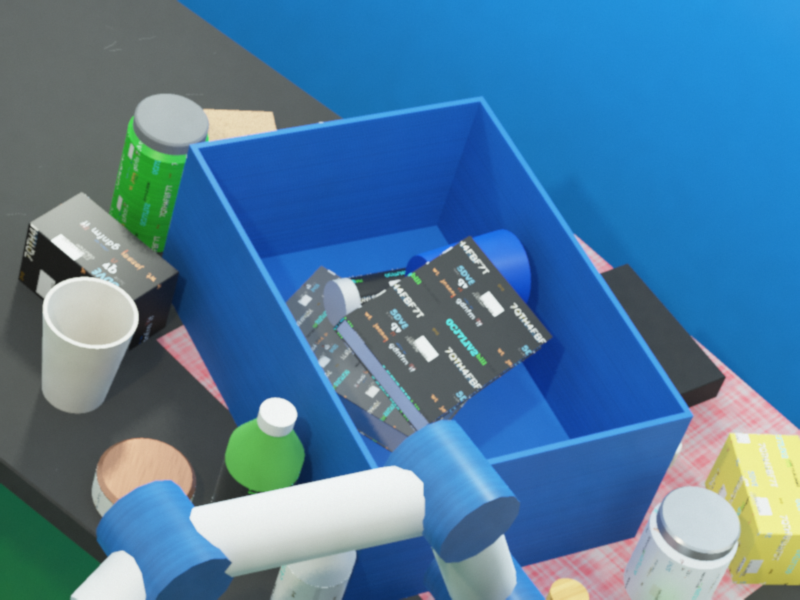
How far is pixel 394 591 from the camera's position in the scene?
2220 millimetres

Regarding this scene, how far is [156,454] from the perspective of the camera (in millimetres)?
2236

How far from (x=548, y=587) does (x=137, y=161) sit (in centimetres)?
53.0

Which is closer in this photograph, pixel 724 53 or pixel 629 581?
pixel 629 581

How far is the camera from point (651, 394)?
7.438 feet

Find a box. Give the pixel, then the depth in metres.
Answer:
[98,255], 2.322 metres

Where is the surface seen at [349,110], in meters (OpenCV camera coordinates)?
(-0.060, -0.224, 3.100)

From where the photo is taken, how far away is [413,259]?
7.749ft

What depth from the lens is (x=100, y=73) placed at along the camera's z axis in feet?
8.52

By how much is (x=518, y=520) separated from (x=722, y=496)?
0.778ft

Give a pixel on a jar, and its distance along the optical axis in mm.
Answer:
(155,165), 2357 mm

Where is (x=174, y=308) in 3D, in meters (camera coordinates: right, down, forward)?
(-0.206, 0.008, 2.404)

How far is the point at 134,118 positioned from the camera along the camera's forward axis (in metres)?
2.36

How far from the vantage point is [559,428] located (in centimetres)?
241.0

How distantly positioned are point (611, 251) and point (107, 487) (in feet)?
3.02

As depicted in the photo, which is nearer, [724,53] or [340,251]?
[340,251]

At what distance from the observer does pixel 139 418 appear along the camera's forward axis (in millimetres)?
2305

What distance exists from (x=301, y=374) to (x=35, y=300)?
0.31 metres
